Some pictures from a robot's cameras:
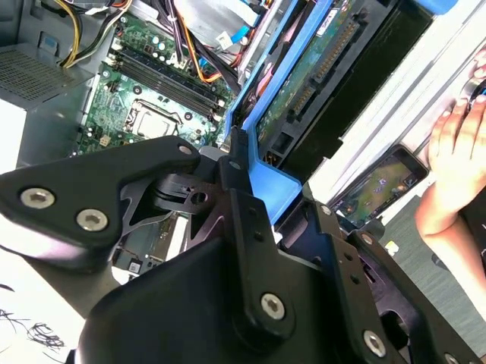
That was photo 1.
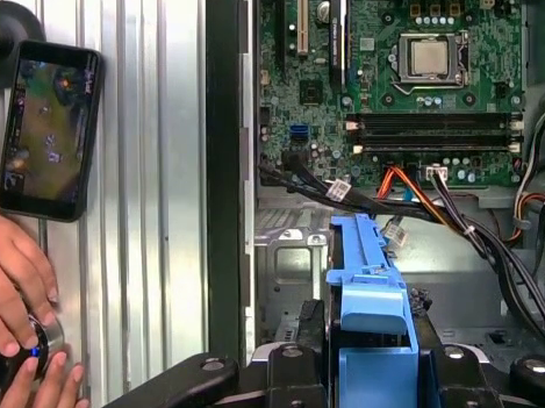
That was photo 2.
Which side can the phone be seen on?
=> left
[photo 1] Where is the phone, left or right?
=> right
